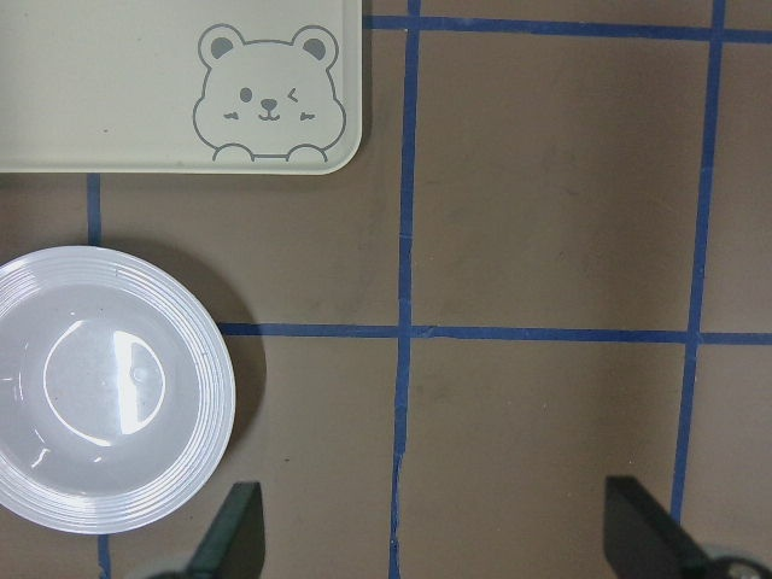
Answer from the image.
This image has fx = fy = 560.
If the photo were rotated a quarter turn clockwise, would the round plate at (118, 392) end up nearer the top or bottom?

top

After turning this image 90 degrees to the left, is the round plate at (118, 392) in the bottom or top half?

bottom

